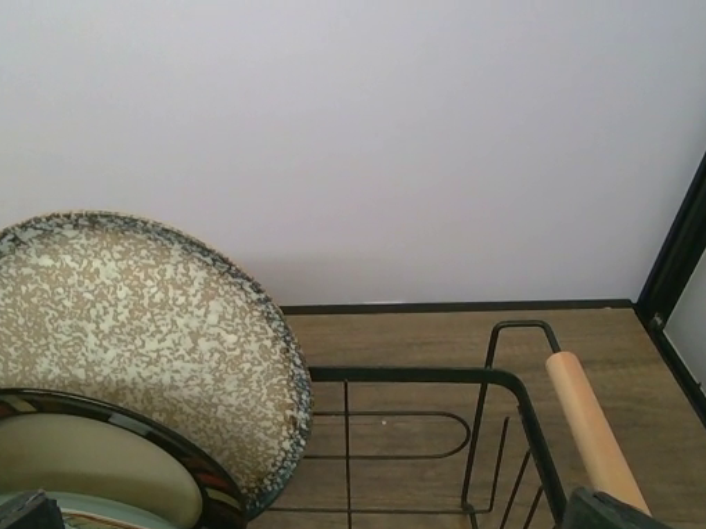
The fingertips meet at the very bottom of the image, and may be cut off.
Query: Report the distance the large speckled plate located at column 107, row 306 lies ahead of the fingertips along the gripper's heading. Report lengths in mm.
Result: 259
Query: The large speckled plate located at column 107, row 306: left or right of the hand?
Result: left
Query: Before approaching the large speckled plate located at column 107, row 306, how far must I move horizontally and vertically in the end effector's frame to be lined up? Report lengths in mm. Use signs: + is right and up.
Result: (-136, -66)
